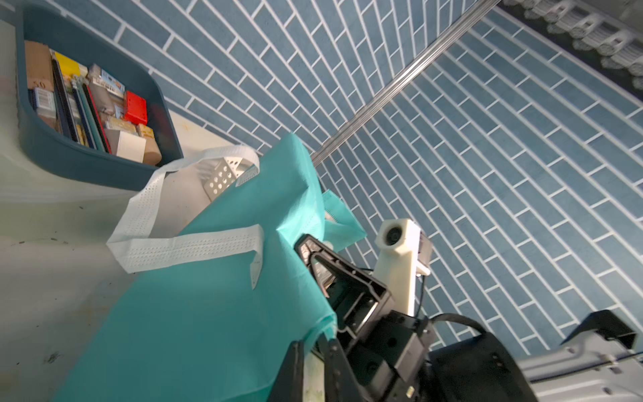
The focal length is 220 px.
Input: How far ahead, along the approach direction, is the white strap seen at [139, 253] from the gripper fingers? A rough figure will do.
Output: 0.07 metres
Input: Moving forward 0.31 metres along where it's aimed, does the hand stay short of the small dark blue plastic bin seen at [77, 162]?
Output: no
Input: To get the tool pointing straight at the small dark blue plastic bin seen at [77, 162], which way do I go and by how much? A rough figure will do.
Output: left 0.27 metres, then up 0.02 metres
Input: What's the horizontal offset of the white strap seen at [139, 253] from the tool tip in this view? A rough figure will do.
Output: left 0.12 metres
